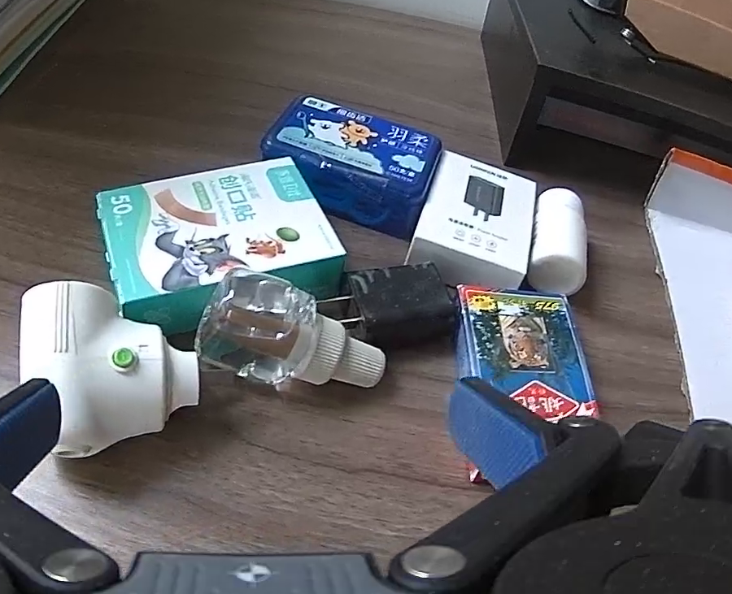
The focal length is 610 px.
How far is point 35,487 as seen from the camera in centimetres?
19.8

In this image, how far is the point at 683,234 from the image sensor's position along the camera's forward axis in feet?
1.202

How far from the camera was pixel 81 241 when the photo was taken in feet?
0.908

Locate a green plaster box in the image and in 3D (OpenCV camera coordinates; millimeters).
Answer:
(215, 235), at (-64, -26, 254)

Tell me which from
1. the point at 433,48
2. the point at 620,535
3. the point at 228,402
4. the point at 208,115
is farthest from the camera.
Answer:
the point at 433,48

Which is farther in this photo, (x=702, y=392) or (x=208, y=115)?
(x=208, y=115)

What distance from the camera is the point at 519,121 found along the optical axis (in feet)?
1.162

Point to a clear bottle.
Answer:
(267, 339)

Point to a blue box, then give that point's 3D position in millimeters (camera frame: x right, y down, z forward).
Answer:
(354, 161), at (-5, -68, 301)

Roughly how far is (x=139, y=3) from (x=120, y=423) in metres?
0.401

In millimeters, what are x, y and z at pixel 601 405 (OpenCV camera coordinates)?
(114, 53, 274)

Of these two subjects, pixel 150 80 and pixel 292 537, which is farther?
pixel 150 80

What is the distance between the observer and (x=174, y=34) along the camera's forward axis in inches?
16.45

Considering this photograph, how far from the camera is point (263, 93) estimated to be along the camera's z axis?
38.4 centimetres

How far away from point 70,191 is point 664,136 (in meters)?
0.392

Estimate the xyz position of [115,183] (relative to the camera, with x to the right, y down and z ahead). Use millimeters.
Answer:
(-136, -61, 306)

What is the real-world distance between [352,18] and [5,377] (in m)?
0.403

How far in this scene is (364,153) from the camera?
308 mm

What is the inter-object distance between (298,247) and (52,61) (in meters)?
0.269

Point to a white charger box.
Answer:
(474, 219)

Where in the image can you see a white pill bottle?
[558, 240]

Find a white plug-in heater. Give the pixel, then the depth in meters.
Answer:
(88, 372), 0.186 meters

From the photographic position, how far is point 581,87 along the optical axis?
32.9cm
